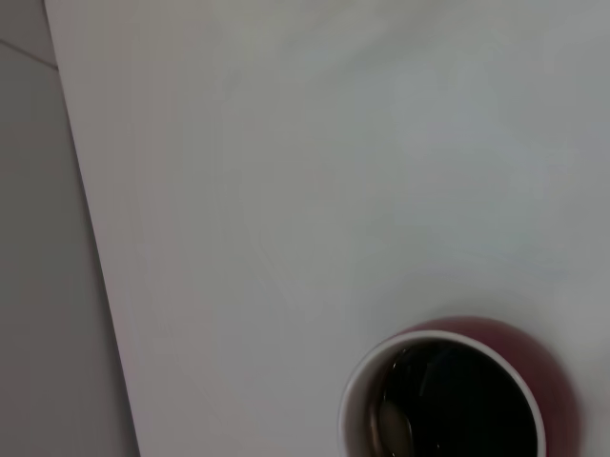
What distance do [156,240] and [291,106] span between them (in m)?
0.131

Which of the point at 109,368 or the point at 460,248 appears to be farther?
the point at 109,368

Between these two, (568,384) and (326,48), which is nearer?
(568,384)

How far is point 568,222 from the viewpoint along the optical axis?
25.8 cm

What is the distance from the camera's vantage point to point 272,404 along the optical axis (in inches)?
13.17

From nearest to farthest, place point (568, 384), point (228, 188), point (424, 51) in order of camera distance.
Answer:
point (568, 384), point (424, 51), point (228, 188)

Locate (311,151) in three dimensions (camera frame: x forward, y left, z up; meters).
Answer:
(0.338, -0.007, 0.046)

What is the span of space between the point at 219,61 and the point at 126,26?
0.104 meters

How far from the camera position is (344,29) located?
336mm

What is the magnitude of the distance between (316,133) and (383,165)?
48mm

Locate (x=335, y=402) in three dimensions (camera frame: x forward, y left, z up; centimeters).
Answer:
(31.5, -2.0, -9.3)

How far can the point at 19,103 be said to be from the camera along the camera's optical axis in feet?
1.425

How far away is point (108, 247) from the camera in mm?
417

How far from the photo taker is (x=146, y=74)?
423 millimetres

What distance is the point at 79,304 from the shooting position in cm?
40.3

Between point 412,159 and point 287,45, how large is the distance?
11.5 centimetres

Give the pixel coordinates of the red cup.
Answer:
(549, 367)

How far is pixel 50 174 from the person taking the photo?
42.9 centimetres
